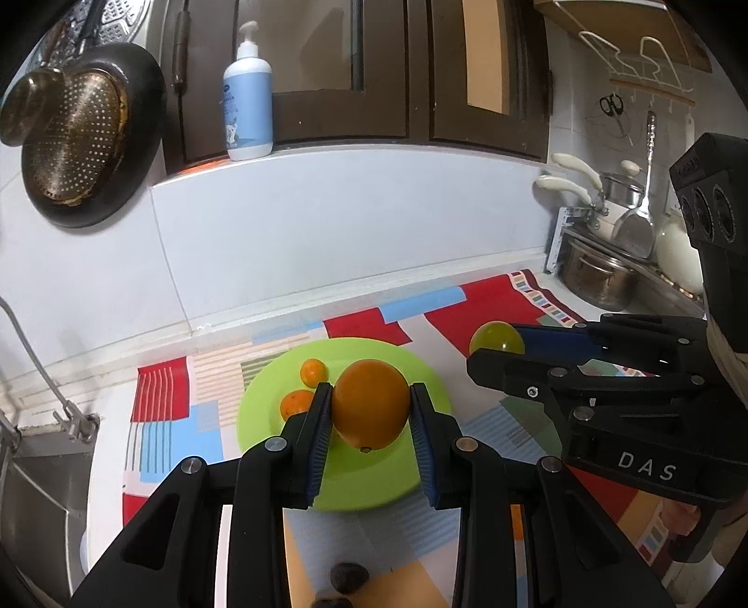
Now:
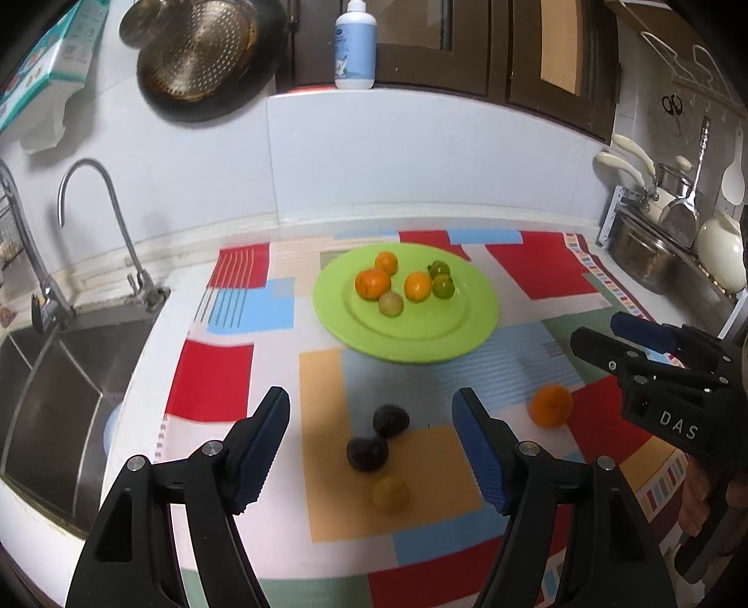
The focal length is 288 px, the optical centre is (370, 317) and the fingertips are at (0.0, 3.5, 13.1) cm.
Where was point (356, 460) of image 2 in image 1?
out of view
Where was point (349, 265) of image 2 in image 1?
[273, 382]
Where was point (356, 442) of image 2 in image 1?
[319, 603]
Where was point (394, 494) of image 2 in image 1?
out of view
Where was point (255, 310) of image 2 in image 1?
[183, 448]
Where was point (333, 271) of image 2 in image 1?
[255, 394]
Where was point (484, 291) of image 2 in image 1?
[428, 378]
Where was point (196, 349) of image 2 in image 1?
[134, 504]
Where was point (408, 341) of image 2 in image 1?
[351, 478]
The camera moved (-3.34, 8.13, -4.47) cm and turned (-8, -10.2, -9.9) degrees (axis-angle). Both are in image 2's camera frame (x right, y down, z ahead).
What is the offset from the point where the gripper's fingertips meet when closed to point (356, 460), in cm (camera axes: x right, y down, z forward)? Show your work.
In image 1: out of view, so can't triangulate
Estimated depth: about 18.5 cm
Right of the camera: about -1.0 cm
Down from the camera: about 10.1 cm
From the fingertips = (right, down, depth) - fingertips = (-1.0, 10.1, 18.5) - (0.0, 3.5, 13.1) = (-1.0, 6.6, 5.4) cm
If I closed now, would that point be between the fingertips? no
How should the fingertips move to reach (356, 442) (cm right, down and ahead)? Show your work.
In image 1: (319, 603)
Lens distortion: too large to triangulate
Estimated depth: about 19.2 cm
Right of the camera: about -1.0 cm
Down from the camera: about 8.9 cm
From the fingertips = (right, down, depth) - fingertips = (-1.0, 8.9, 19.2) - (0.0, 3.5, 13.1) = (-1.0, 5.4, 6.1) cm
If I closed now, would that point be between the fingertips? no
